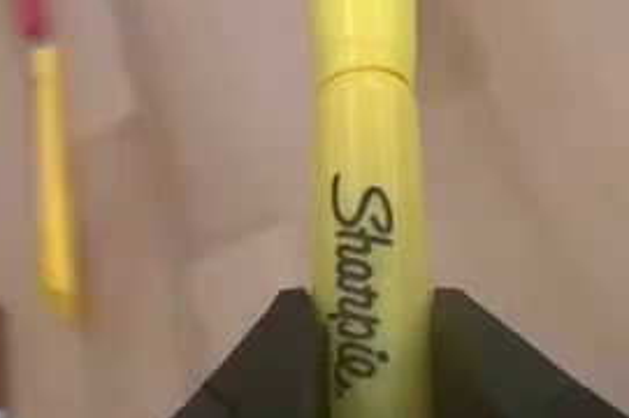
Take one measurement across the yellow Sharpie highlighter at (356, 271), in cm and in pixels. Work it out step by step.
Real size ≈ 1.5 cm
Opposite edges: (313, 272), (426, 271)
Size in the image = √((426 − 313)² + (272 − 271)²) = 113 px
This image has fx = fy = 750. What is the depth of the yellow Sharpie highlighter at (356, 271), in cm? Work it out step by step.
Distance from the camera = focal length × real size ÷ size in the image = 750 × 1.5 ÷ 113 = 10.0 cm
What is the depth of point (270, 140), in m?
0.306
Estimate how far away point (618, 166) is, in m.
0.256
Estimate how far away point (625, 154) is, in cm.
25.7
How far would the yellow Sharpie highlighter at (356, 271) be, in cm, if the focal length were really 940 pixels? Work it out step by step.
Distance from the camera = focal length × real size ÷ size in the image = 940 × 1.5 ÷ 113 = 12.5 cm
